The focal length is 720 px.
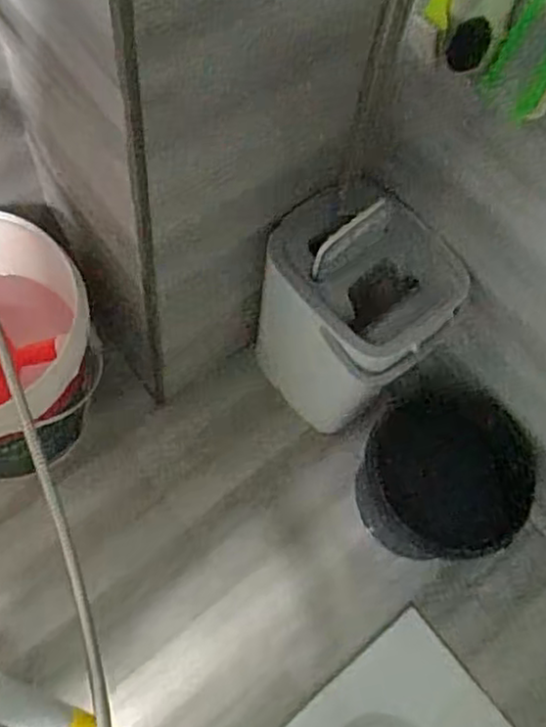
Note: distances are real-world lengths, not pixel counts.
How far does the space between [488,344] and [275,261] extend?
1.118ft

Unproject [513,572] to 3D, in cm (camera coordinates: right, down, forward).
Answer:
(37.1, 32.1, 119.4)

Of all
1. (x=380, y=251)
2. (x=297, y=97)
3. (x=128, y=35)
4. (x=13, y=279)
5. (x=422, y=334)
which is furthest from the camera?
(x=13, y=279)

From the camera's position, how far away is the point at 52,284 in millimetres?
1127

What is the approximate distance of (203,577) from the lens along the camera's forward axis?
3.902ft

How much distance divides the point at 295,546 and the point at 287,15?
2.690 ft

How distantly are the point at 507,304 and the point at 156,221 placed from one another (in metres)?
0.519

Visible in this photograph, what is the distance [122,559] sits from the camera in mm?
1192

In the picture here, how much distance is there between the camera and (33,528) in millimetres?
1162

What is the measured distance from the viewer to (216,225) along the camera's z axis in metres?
1.038

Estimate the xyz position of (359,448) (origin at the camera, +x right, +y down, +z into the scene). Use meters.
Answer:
(0.143, 0.139, 1.242)

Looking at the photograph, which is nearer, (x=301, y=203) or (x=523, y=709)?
(x=301, y=203)

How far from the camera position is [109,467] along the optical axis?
1.239 meters

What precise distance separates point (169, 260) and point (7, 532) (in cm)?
50.4

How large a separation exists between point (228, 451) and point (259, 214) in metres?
0.442

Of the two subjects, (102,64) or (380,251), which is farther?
(380,251)

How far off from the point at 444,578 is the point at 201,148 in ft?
2.563

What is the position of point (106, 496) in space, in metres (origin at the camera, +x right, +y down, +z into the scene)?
(-0.283, 0.222, 1.225)

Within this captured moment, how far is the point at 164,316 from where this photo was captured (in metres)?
1.191

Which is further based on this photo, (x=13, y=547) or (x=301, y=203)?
(x=13, y=547)

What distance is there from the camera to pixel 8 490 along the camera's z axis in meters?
1.167

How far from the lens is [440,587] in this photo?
1214 millimetres

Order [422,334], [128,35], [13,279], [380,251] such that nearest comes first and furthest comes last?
[128,35], [422,334], [380,251], [13,279]
